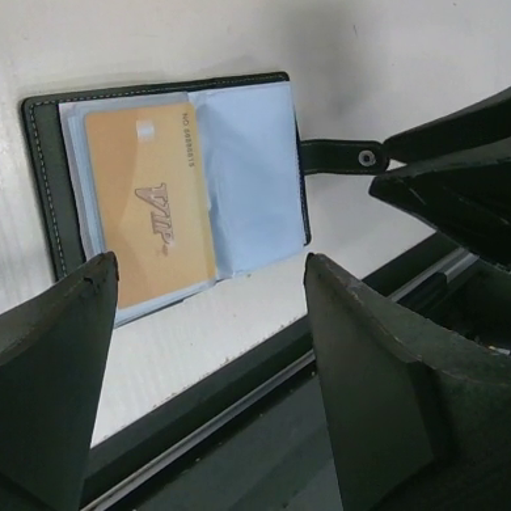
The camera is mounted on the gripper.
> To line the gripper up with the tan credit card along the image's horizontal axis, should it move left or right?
left
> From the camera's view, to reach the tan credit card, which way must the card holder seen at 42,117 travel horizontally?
right
